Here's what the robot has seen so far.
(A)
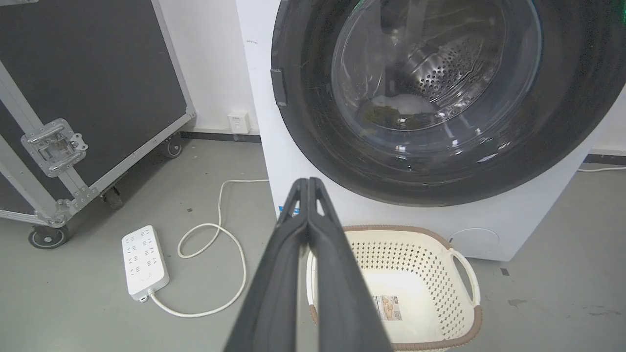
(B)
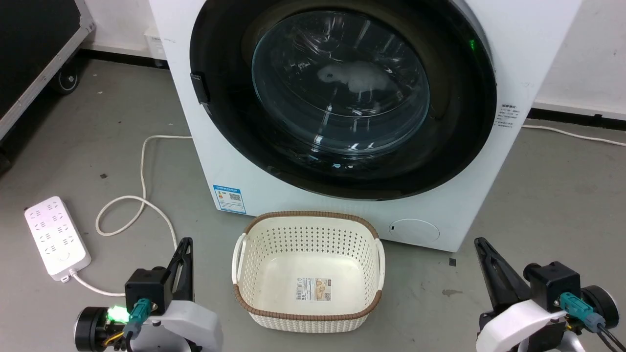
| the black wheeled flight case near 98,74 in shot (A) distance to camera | 0.72 m |
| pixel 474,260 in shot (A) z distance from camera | 0.62 m |
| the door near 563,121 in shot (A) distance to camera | 0.33 m |
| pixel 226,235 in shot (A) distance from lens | 0.75 m |
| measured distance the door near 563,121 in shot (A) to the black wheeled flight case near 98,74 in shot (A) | 1.12 m |
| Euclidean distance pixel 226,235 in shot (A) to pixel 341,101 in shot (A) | 0.55 m |
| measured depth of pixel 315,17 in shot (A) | 0.35 m |
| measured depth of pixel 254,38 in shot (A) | 0.40 m |
